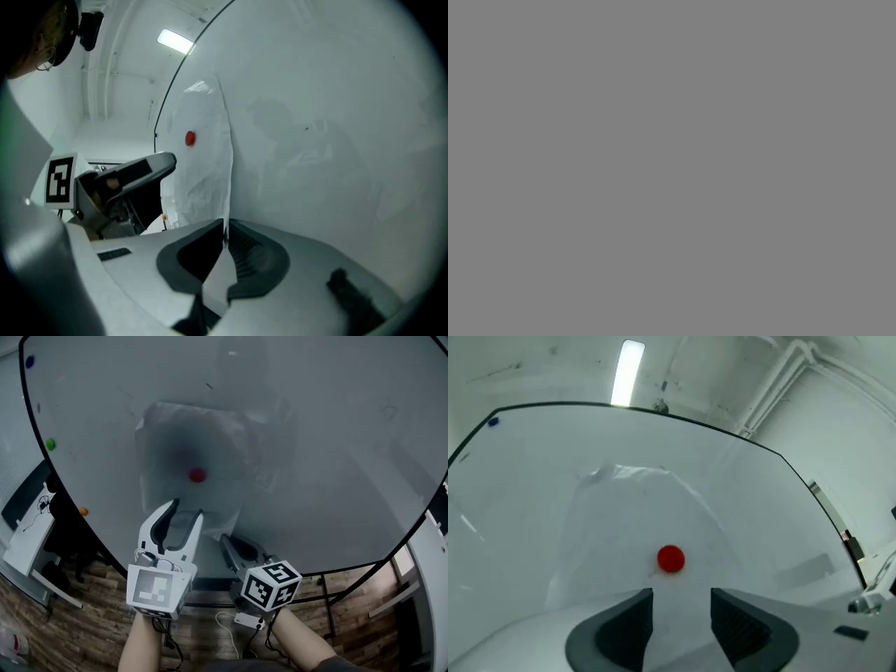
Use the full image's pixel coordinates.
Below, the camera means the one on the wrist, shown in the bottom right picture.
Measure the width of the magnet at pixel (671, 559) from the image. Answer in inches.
1.1 inches

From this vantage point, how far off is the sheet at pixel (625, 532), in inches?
5.9 inches

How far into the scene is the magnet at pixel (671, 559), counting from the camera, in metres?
0.148 metres

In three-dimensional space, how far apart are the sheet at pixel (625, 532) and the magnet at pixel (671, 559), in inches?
2.2 inches

